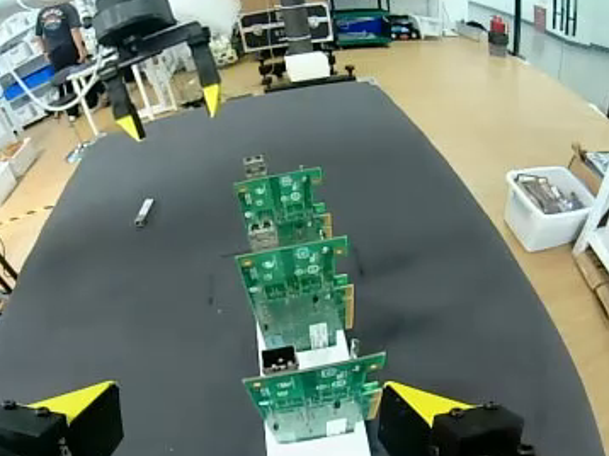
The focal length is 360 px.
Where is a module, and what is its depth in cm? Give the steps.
Position in the image: (303, 303)
Edge pixels: (252, 306), (352, 288)
Apparent size = sqrt((352 - 252)^2 + (306 - 288)^2) = 102 px
Physical size ≈ 6.7 cm
Depth = focal length * physical size / apparent size = 360 * 6.7 / 102 = 23.6 cm
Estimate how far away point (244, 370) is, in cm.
31.4
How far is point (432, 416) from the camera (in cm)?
7.8
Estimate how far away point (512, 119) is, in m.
1.885
